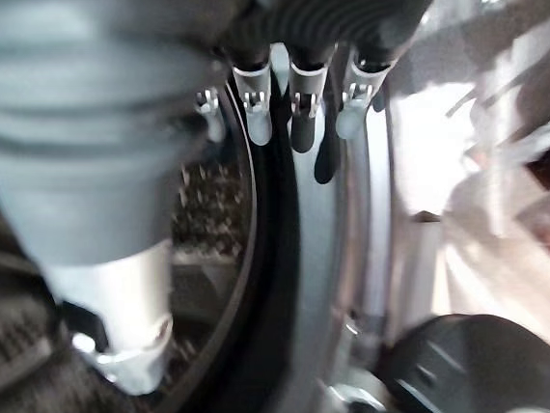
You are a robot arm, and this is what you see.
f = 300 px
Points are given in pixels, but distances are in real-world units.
(1) Distance from the spot at pixel [453, 382] to the spot at pixel [96, 177]? Reply in plain English.
Solution: 8.0 inches or so.
(2) Range to the spot at pixel [504, 393]? Reply in plain English.
Solution: About 6.2 inches.
(3) How far from the camera would you say the spot at pixel [453, 382] is? Reply in plain English.
Solution: I'd estimate 6.7 inches.
(4) Which is closest to the camera between the spot at pixel [472, 362] and the spot at pixel [109, 271]? Reply in plain English.
Solution: The spot at pixel [109, 271] is closest.
(5) If I'm looking through this camera, how far away is the spot at pixel [109, 272]? Reply in plain English.
Solution: The spot at pixel [109, 272] sits about 2.7 inches away.
(6) From this vantage point, how far off is the spot at pixel [241, 1]? Reply in plain English.
Solution: Its depth is about 2.4 inches.
(7) The spot at pixel [96, 177] is how far from the camera? Reply in plain English.
Solution: 2.3 inches from the camera.
